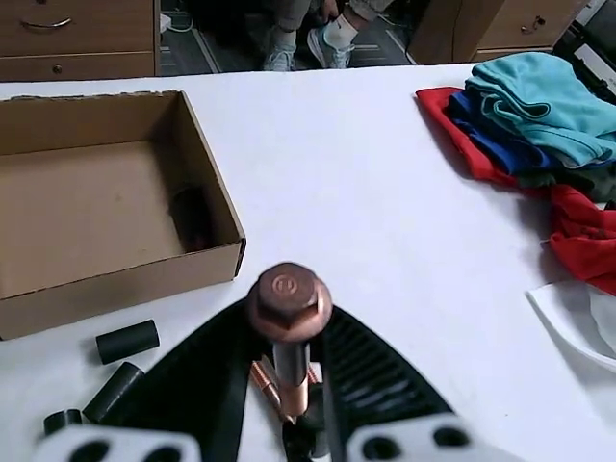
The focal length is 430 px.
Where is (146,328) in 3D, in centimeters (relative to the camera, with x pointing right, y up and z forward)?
(-10.3, -6.3, 27.7)

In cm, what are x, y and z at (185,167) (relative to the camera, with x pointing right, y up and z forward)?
(-10.6, 5.4, 37.6)

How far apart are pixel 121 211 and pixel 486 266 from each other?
319 mm

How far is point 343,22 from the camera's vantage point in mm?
1529

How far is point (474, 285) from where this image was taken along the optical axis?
38.6cm

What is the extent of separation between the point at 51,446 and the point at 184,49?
1631 millimetres

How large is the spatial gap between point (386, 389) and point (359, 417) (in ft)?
0.036

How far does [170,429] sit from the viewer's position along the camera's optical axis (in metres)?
0.079

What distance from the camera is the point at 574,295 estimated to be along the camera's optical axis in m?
0.398

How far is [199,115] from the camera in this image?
1.394 ft

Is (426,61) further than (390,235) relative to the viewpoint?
Yes

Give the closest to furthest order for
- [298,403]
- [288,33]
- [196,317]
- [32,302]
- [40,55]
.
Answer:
[298,403] < [32,302] < [196,317] < [40,55] < [288,33]

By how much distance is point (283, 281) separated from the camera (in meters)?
0.115

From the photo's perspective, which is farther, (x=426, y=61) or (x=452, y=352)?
(x=426, y=61)

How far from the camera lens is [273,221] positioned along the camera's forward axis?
374mm

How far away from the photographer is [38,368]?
0.263 metres

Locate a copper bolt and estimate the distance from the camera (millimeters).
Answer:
(290,297), 112 millimeters

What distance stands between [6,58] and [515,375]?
122.5 centimetres
